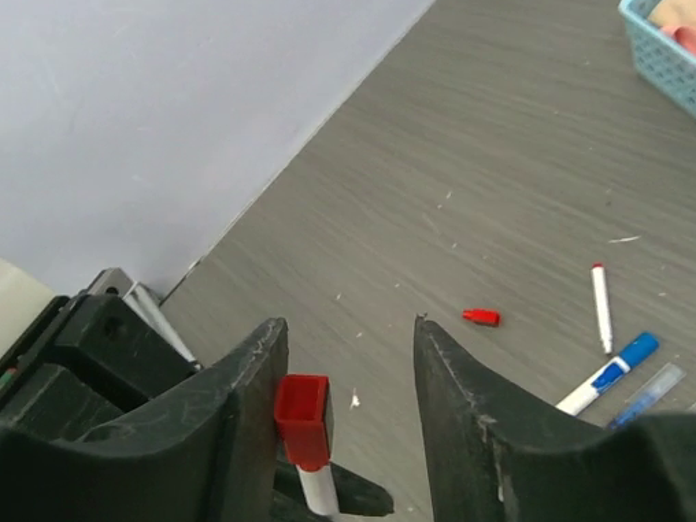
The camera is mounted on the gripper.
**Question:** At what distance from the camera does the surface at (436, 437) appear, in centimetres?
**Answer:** Looks like 9.8 centimetres.

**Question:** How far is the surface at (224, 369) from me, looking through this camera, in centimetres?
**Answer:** 10.4 centimetres from the camera.

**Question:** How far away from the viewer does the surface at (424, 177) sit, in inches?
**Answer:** It's roughly 24.5 inches from the lens.

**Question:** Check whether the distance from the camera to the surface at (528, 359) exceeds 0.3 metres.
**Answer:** yes

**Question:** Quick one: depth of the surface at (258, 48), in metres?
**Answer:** I'd estimate 0.704 metres.

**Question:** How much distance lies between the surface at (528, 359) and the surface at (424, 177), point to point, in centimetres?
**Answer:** Best guess: 24.9 centimetres.

